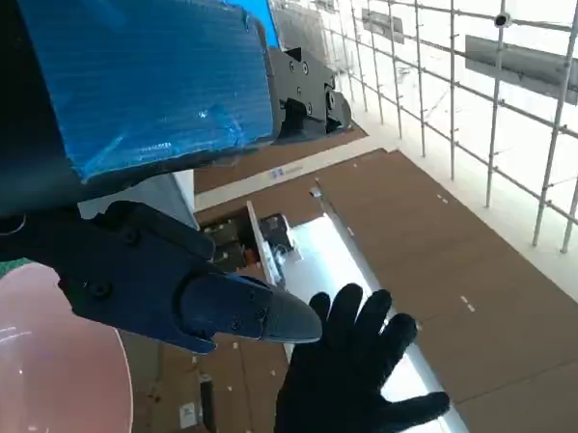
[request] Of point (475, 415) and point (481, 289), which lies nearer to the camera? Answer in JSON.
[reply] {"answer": "point (475, 415)"}
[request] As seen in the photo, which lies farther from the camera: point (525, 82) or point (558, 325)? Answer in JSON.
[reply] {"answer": "point (525, 82)"}
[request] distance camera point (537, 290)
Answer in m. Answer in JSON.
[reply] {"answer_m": 2.26}
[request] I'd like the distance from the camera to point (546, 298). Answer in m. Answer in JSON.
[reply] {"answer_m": 2.21}
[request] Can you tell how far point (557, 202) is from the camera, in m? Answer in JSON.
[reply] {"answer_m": 2.87}
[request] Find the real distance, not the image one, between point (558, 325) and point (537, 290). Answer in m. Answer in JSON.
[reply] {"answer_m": 0.25}
